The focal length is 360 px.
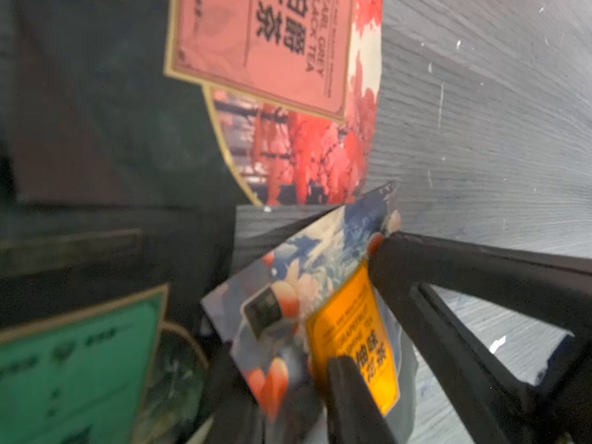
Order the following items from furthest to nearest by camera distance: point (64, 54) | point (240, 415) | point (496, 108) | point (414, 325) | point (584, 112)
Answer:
point (584, 112) > point (496, 108) > point (414, 325) > point (240, 415) > point (64, 54)

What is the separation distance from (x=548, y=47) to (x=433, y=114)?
119mm

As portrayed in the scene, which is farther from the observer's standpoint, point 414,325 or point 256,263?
point 414,325

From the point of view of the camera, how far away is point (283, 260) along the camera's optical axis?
0.309 ft

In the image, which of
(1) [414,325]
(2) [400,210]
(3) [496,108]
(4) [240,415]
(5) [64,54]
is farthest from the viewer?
(3) [496,108]

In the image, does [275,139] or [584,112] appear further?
[584,112]

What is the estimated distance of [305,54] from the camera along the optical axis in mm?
85

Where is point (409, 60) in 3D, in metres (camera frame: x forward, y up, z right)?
(0.117, 0.051, 0.038)

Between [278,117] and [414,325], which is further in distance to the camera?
[414,325]

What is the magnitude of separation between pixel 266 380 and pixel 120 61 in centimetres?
7.0

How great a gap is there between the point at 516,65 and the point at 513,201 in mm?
69

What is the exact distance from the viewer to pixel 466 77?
0.468ft

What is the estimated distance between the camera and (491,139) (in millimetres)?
169

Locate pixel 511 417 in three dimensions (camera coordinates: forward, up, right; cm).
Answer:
(10.1, -4.7, 5.6)

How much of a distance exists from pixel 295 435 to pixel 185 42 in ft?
0.28

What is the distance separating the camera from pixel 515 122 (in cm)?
18.4

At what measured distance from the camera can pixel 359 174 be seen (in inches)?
4.43

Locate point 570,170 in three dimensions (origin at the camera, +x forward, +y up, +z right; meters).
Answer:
(0.262, 0.036, 0.198)

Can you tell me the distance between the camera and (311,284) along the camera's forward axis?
0.328ft

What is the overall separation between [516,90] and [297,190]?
14.7 cm

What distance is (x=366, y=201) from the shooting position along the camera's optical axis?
11.7cm

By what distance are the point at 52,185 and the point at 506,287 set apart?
9.7cm

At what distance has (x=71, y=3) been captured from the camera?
0.173 ft
